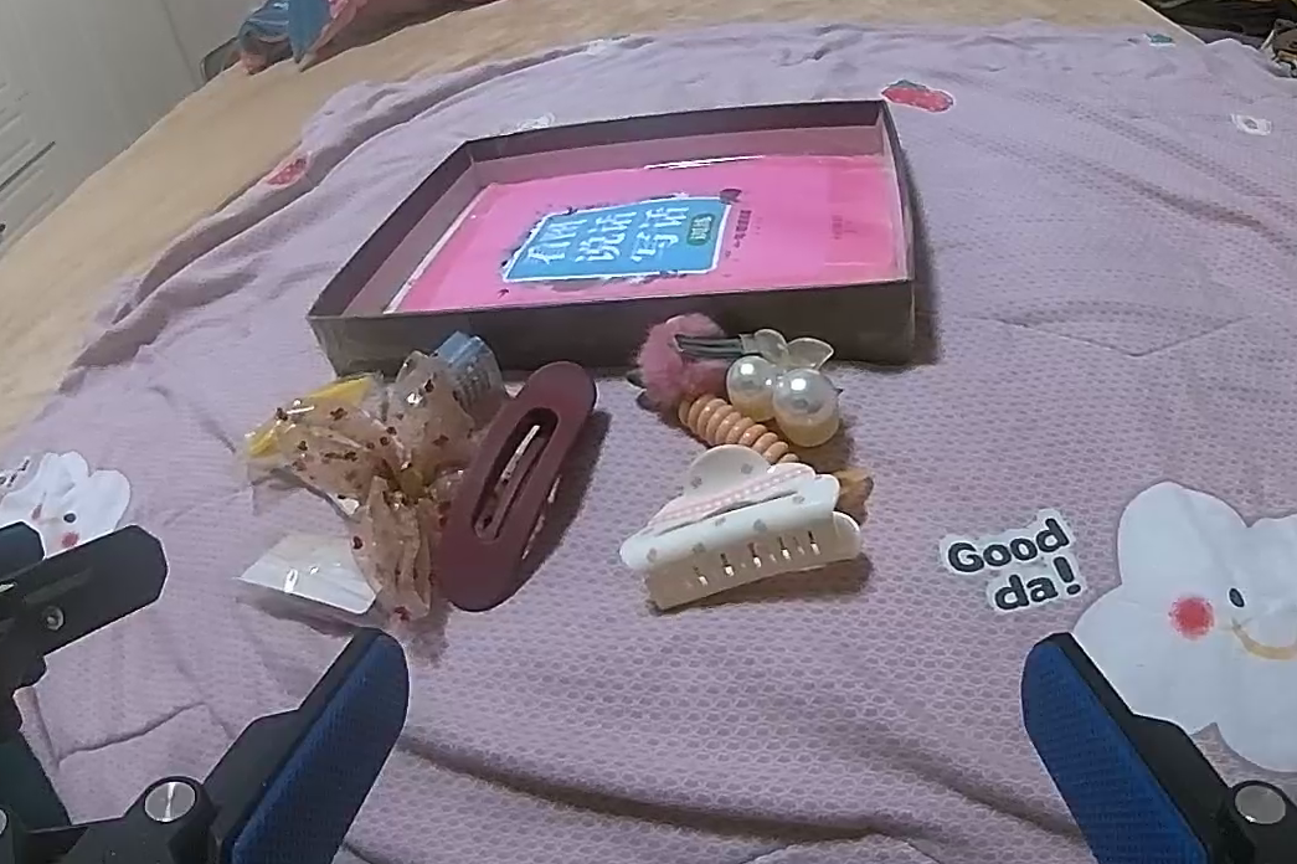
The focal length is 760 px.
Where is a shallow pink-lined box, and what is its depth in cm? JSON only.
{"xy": [551, 243], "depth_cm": 43.6}
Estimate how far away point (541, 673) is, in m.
0.237
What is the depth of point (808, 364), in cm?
29.1
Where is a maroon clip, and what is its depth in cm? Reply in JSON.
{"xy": [510, 479], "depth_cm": 28.4}
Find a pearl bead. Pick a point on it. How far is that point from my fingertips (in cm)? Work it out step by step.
Where the fingertips would meet: pixel (720, 640), depth ≈ 12.9 cm
Pearl bead: pixel (807, 401), depth ≈ 28.1 cm
Forward = object depth − fingertip depth = 28.1 − 12.9 = 15.2 cm
Right of the fingertips ≈ 3.3 cm
Down from the fingertips ≈ -4.7 cm
Distance = √(forward² + right² + down²) = √(15.2² + 3.3² + (-4.7)²) = 16.2 cm
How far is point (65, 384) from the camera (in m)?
0.430
